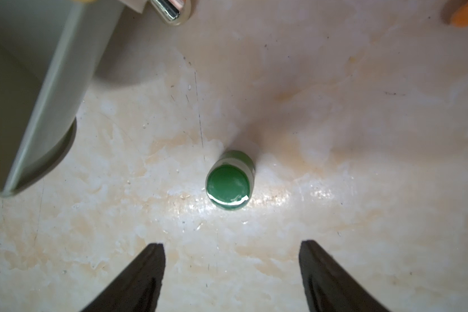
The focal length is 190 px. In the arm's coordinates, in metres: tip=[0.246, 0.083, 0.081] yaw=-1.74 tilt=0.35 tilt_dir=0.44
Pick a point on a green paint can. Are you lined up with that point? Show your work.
Green paint can: at (230, 177)
Where the gripper would land: (247, 197)
Gap right in the picture ≈ -0.008 m
Gap up in the picture ≈ 0.027 m
Picture right, in the arm's axes = (cos(yaw), sin(yaw)) = (cos(-1.74), sin(-1.74)) = (-0.168, -0.986)
Picture up, in the arm's axes = (-sin(yaw), cos(yaw)) = (0.986, -0.168)
Move = gap right × picture right + gap up × picture up = -0.008 × (-0.168, -0.986) + 0.027 × (0.986, -0.168) = (0.028, 0.003) m
New position = tip + move = (0.246, 0.083) + (0.028, 0.003) = (0.274, 0.086) m
Length of the move = √(0.028² + 0.003²) = 0.028 m
Lined up (within 0.02 m)? 0.028 ≥ 0.02, so no
